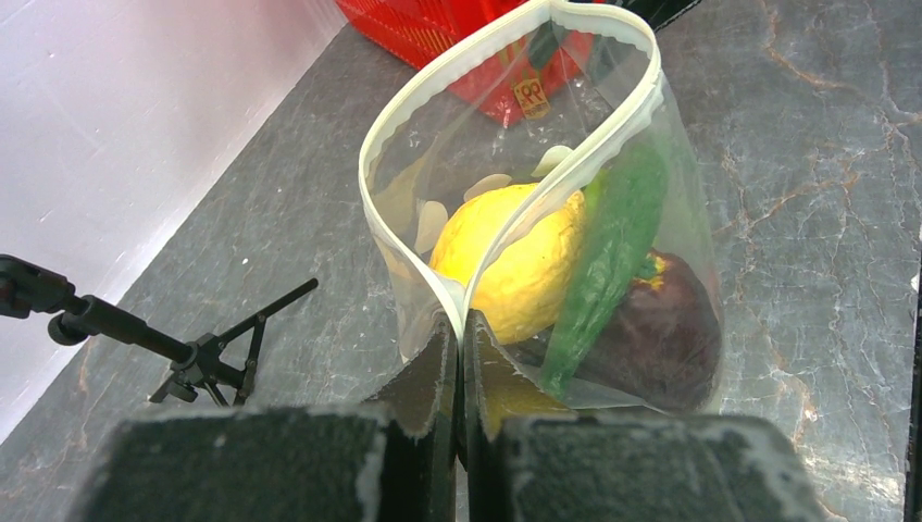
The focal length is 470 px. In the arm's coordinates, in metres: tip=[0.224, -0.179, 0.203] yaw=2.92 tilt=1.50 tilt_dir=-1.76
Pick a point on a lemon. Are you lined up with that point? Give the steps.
Lemon: pixel (520, 293)
Going straight down, the gripper lands at: (462, 321)
Gap right in the image ≈ 0.011 m
Gap up in the image ≈ 0.030 m
Image right, in the arm's axes = (cos(yaw), sin(yaw)) = (cos(2.92), sin(2.92)) = (-0.976, 0.220)
Image up, in the arm's axes = (-sin(yaw), cos(yaw)) = (-0.220, -0.976)
Move = gap right * image right + gap up * image up = 0.011 * (-0.976, 0.220) + 0.030 * (-0.220, -0.976) = (-0.017, -0.027) m
Goal = tip + move = (0.224, -0.179) + (-0.017, -0.027) = (0.207, -0.206) m
Distance to move = sqrt((-0.017)^2 + (-0.027)^2) = 0.032 m
Lined up (within 0.02 m)? 0.032 >= 0.02, so no
